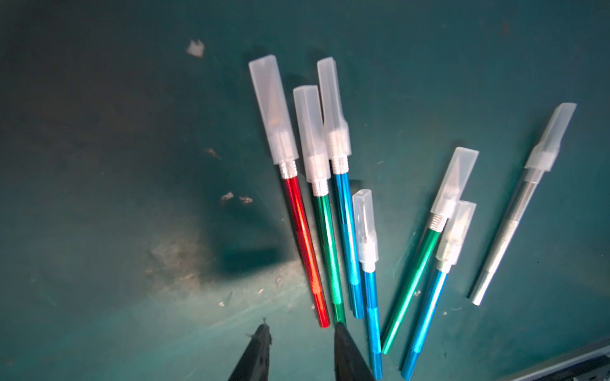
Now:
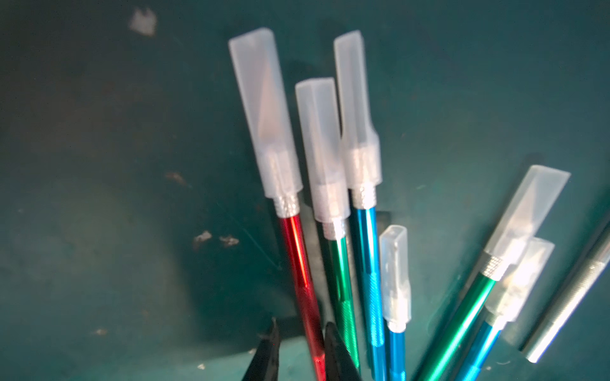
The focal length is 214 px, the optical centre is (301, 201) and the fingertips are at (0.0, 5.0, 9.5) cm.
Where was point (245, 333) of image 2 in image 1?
[257, 272]
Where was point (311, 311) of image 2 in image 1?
[306, 252]
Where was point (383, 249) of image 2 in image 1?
[355, 204]
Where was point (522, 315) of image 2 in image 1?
[463, 263]
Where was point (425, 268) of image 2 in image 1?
[389, 225]
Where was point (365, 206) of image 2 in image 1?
[341, 172]
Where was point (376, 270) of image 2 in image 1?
[351, 221]
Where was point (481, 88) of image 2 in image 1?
[417, 93]
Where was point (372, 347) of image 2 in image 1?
[351, 286]
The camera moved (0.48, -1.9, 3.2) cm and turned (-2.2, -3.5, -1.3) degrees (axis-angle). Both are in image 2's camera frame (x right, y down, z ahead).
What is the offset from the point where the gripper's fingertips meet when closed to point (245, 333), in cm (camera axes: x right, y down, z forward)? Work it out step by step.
Same point in image 1: (257, 272)
Lens distortion: small
With the camera's turn undone = (257, 272) rotated by (2.2, 3.5, 1.3) degrees = (269, 261)
Parallax in y = 261 - 333 = -72 px
Pixels from centre = 261 - 201 = 60 px
Depth = (focal length * move down - pixels from centre * move ahead) / parallax = (214 * (-1.9) - 60 * 3.2) / (-72) = (-406.6 - 192) / (-72) = -598.6 / (-72) = 8.3 cm
Right of the camera ~ -2.2 cm
Down from the camera ~ 4.8 cm
From the fingertips = (right, down, depth) - fingertips = (-2.2, 4.8, 8.3) - (0.0, 5.0, 9.5) = (-2.2, -0.2, -1.2) cm
Between the fingers? maybe
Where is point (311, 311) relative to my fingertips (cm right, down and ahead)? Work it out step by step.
Same point in image 1: (306, 252)
Lens distortion: small
With the camera's turn undone = (306, 252) rotated by (2.2, 3.5, 1.3) degrees = (318, 244)
Parallax in y = 244 - 311 = -67 px
Pixels from centre = 244 - 201 = 43 px
Depth = (focal length * move down - pixels from centre * move ahead) / parallax = (214 * (-1.9) - 43 * 3.2) / (-67) = (-406.6 - 137.6) / (-67) = -544.2 / (-67) = 8.1 cm
Right of the camera ~ 0.4 cm
Down from the camera ~ 3.9 cm
From the fingertips = (right, down, depth) - fingertips = (0.4, 3.9, 8.1) - (0.0, 5.0, 9.5) = (0.4, -1.1, -1.4) cm
Between the fingers? maybe
